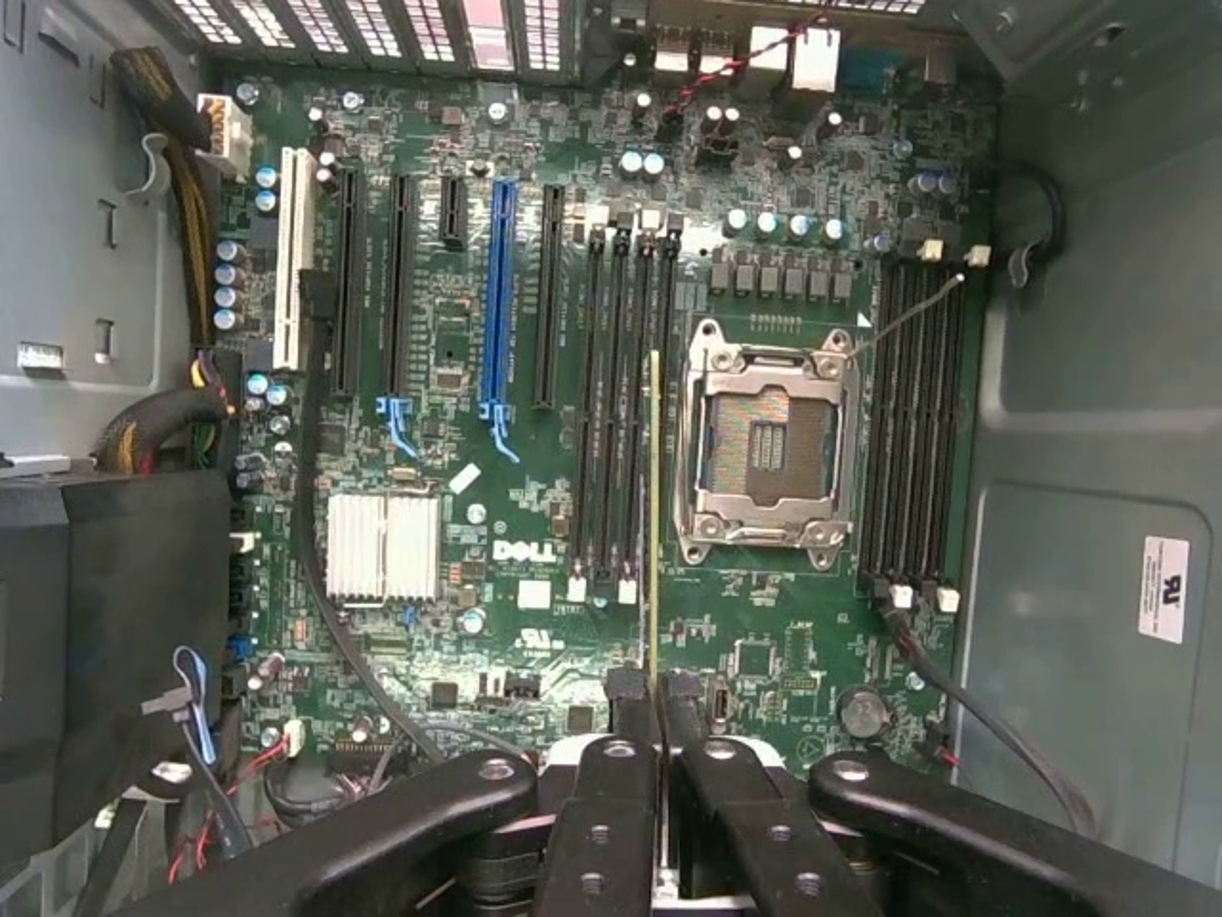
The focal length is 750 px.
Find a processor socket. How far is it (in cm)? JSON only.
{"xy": [766, 411], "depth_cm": 31.9}
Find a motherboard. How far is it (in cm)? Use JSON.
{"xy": [625, 438], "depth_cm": 31.6}
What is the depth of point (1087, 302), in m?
0.268
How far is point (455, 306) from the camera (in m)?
0.312
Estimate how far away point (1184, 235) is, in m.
0.225
